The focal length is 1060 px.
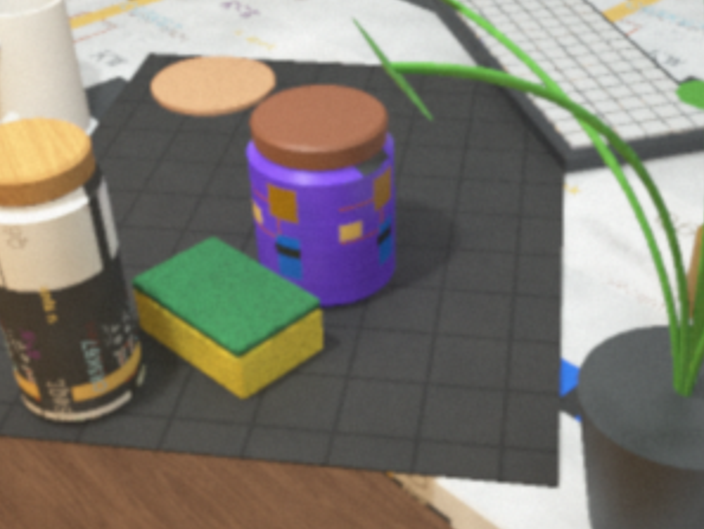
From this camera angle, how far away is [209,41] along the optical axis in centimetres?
93.4

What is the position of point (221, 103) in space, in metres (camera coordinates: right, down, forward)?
(-0.099, -0.122, 0.825)

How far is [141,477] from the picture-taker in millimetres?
1629

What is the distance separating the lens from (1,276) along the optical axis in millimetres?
493

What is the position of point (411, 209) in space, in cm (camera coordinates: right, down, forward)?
(3.9, -3.5, 70.2)

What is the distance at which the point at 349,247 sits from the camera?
0.592 meters

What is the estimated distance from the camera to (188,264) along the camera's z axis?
0.599 m

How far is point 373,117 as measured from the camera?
1.912 ft

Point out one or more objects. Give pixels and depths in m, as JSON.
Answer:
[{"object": "jar", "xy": [323, 190], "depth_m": 0.567}, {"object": "sponge", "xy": [228, 316], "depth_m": 0.559}, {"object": "coaster", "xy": [212, 84], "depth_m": 0.852}]

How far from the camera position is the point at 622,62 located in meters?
0.834

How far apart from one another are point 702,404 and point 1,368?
1.210 ft

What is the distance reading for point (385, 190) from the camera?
0.591 meters
